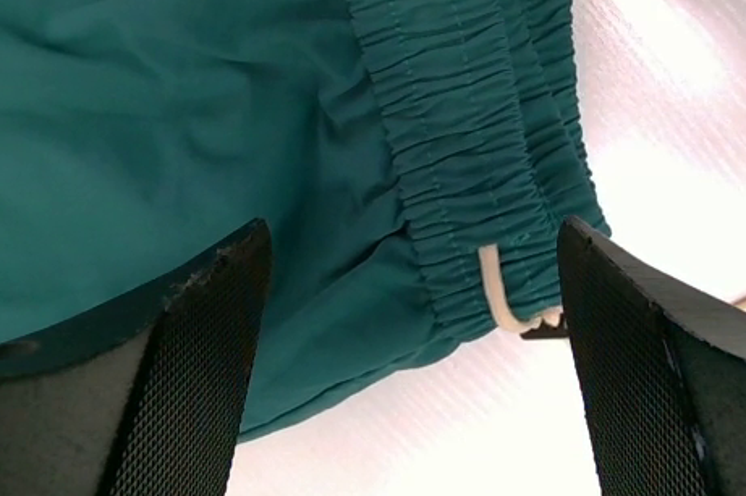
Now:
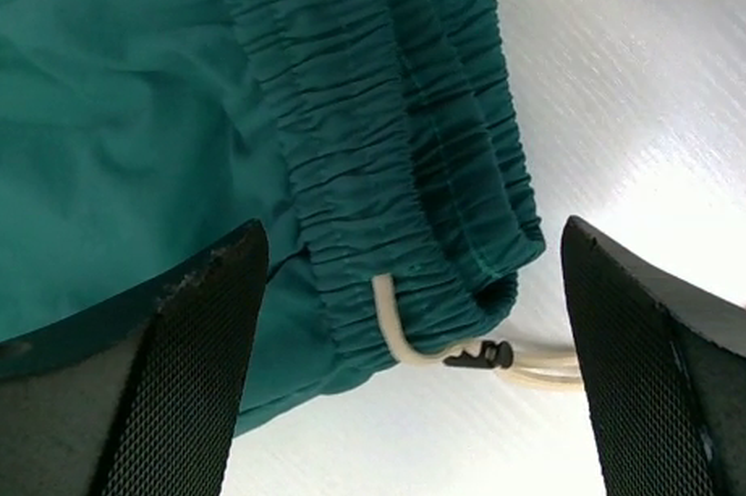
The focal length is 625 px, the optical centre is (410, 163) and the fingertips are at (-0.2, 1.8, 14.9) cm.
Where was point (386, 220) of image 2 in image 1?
[499, 194]
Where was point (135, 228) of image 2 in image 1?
[221, 212]
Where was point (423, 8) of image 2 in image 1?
[515, 16]
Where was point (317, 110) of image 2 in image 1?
[429, 98]
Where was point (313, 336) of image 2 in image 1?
[411, 308]
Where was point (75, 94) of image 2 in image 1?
[162, 85]
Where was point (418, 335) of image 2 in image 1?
[519, 301]
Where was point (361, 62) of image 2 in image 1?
[475, 55]
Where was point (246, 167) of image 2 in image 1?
[338, 154]
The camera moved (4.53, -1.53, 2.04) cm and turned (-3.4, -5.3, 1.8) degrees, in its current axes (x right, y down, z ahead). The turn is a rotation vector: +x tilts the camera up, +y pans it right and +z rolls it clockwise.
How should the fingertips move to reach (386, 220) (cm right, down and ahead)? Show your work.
In image 1: (499, 194)
Lens distortion: small
Without the rotation = (499, 194) rotated by (3.4, 5.3, -1.8) degrees = (559, 153)
Shift in x = 559 - 386 = 173 px
Pixels from centre = 559 - 410 = 149 px
Depth = (focal length × move right - pixels from centre × move ahead) / shift = (625 × 4.53 - 149 × 2.04) / 173 = (2831.25 - 303.96) / 173 = 2527.29 / 173 = 14.6 cm
Right of the camera = (x - centre x) × depth / focal length = (386 - 410) × 14.6 / 625 = -0.6 cm
Down from the camera = (y - centre y) × depth / focal length = (220 - 163) × 14.6 / 625 = 1.3 cm
Offset = (right, down, depth) - fingertips = (-0.6, 1.3, 14.6) - (-0.2, 1.8, 14.9) = (-0.4, -0.5, -0.3) cm
Between the fingers? yes
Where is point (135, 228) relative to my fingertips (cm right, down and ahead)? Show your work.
In image 1: (221, 212)
Lens distortion: small
Without the rotation = (221, 212) rotated by (3.4, 5.3, -1.8) degrees = (284, 179)
Shift in x = 284 - 135 = 149 px
Pixels from centre = 284 - 410 = -126 px
Depth = (focal length × move right - pixels from centre × move ahead) / shift = (625 × 4.53 - (-126) × 2.04) / 149 = (2831.25 - (-257.04)) / 149 = 3088.29 / 149 = 20.7 cm
Right of the camera = (x - centre x) × depth / focal length = (135 - 410) × 20.7 / 625 = -9.1 cm
Down from the camera = (y - centre y) × depth / focal length = (228 - 163) × 20.7 / 625 = 2.2 cm
Offset = (right, down, depth) - fingertips = (-9.1, 2.2, 20.7) - (-0.2, 1.8, 14.9) = (-8.9, 0.4, 5.8) cm
Between the fingers? no
